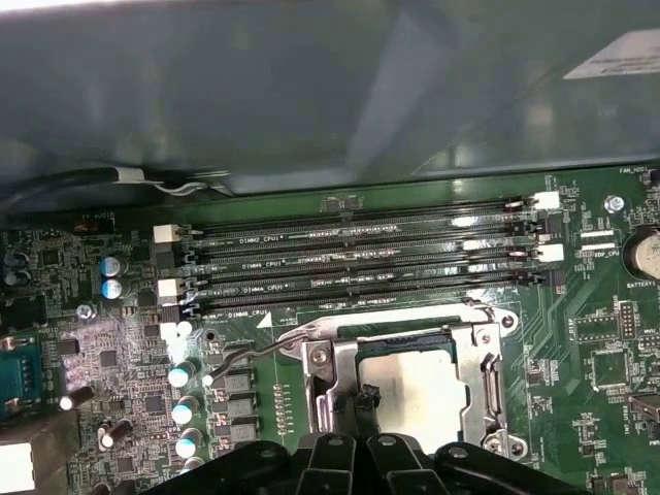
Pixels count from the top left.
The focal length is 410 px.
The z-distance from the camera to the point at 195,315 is 15.7 centimetres.
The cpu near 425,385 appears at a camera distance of 16.8 centimetres.
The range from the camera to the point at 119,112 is 8.0 centimetres.
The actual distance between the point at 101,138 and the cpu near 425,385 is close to 14.4 centimetres.
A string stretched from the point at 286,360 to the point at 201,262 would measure 5.4 centimetres.
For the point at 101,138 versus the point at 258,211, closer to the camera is the point at 101,138.
